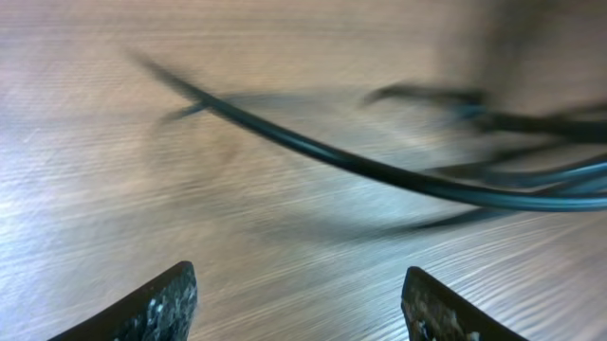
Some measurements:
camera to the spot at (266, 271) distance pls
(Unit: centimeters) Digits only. 20.1
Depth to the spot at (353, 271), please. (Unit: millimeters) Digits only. 227
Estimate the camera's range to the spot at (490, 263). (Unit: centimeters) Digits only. 28.5
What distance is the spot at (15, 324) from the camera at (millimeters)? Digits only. 150
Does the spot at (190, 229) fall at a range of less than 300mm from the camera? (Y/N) Y
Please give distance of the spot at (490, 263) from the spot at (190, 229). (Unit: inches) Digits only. 10.5
